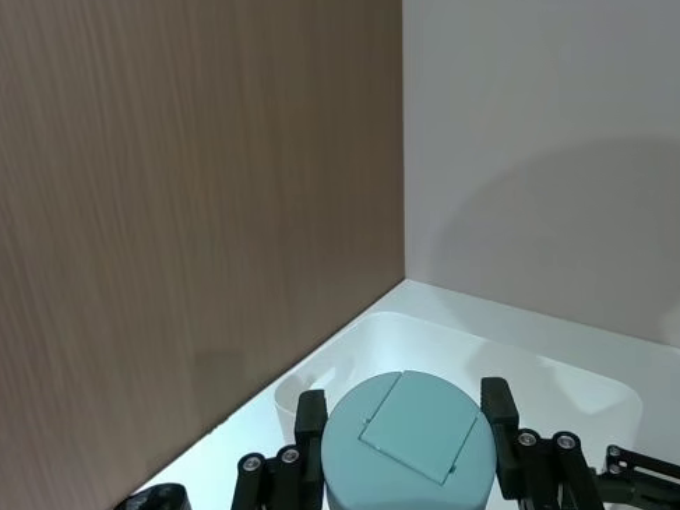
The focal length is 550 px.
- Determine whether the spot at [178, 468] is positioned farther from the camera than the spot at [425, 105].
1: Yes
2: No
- 2
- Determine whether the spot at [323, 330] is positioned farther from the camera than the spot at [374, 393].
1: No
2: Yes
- 2
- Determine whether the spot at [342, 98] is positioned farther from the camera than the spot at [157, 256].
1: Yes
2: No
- 1
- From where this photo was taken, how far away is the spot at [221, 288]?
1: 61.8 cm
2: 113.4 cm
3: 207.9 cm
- 1
